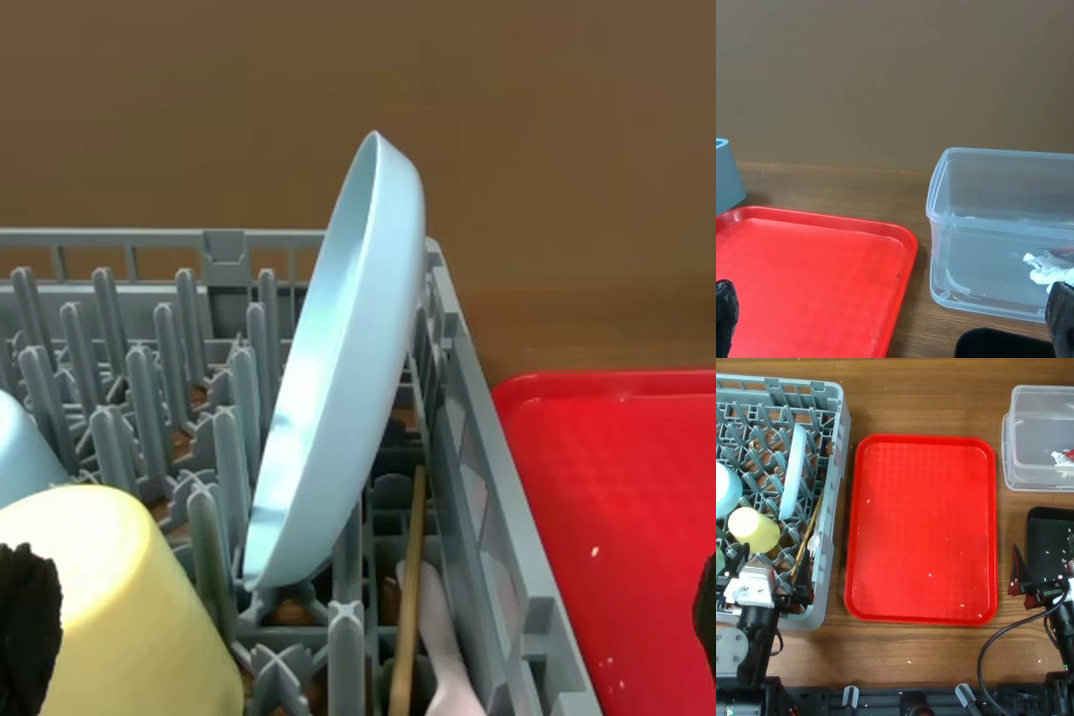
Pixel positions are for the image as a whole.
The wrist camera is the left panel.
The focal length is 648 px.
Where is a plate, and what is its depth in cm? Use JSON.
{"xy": [337, 359], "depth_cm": 17.4}
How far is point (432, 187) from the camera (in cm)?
60.2
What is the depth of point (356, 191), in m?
0.300
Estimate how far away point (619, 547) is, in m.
0.332
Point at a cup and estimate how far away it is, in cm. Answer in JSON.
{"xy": [82, 595], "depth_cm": 15.7}
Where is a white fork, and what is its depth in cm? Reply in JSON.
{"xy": [442, 637], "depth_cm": 24.6}
